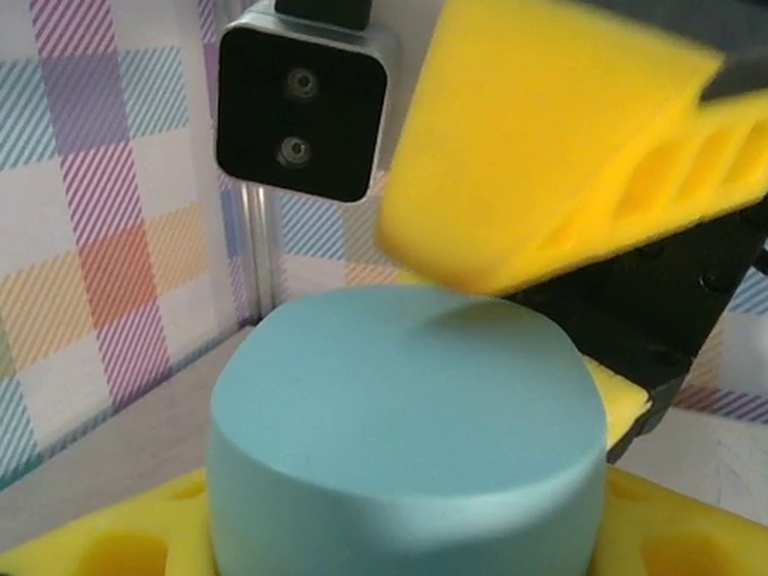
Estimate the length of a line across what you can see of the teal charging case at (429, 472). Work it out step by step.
Physical size ≈ 3.5 cm
Endpoints: (208, 472), (604, 472)
Apparent size = 604 − 208 = 396 px
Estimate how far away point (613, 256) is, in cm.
15.0
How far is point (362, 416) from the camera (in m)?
0.058
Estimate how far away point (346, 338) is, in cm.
7.2
